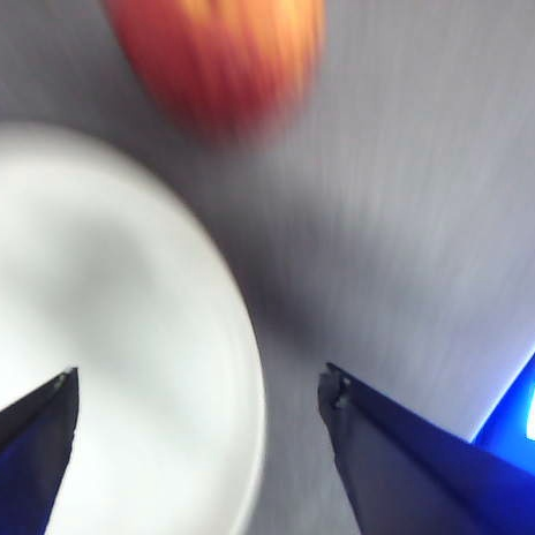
On which side, left or right, of the fingers is the plate near (32,334)? Answer: Left
What's the along-axis gap between the gripper tips and the plate near (32,334)? Roughly is fine. Answer: 0.09 metres
